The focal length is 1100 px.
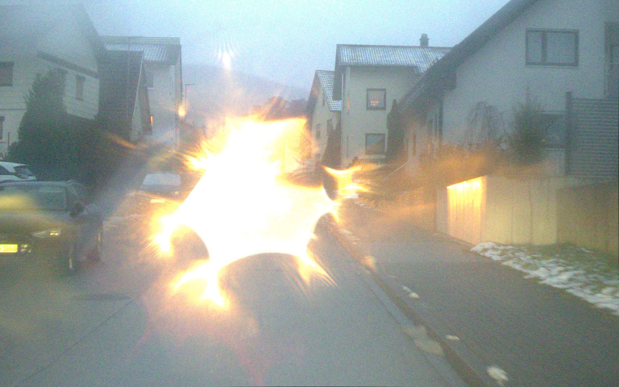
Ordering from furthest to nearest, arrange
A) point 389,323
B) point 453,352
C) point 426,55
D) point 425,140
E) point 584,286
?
point 426,55, point 425,140, point 584,286, point 389,323, point 453,352

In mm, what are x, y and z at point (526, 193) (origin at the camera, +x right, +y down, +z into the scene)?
(4084, 62, 20550)

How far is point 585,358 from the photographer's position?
847 cm

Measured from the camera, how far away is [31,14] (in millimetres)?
51665

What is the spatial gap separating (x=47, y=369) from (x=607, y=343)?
4563mm

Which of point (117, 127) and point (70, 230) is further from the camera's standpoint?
point (117, 127)

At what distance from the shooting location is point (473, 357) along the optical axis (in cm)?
857

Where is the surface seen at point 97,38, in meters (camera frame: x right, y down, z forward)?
(-10.29, -7.32, 54.04)

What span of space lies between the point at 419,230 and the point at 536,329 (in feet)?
56.2

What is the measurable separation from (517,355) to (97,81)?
47.4 m

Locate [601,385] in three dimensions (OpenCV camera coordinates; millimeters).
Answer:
(1966, 1305, 7393)

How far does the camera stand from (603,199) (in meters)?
18.4

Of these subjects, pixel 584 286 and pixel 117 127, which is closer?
pixel 584 286

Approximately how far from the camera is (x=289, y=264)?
18228mm

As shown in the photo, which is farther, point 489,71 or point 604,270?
point 489,71

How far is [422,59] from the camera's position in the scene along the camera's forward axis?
70.1m

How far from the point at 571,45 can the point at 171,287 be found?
87.9ft

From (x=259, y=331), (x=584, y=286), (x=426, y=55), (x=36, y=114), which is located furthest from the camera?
(x=426, y=55)

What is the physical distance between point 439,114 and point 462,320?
99.3 ft

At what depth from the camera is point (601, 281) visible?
13.5 m

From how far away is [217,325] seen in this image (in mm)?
11031

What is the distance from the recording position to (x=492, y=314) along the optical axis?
11.2m

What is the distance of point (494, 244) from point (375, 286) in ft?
19.0
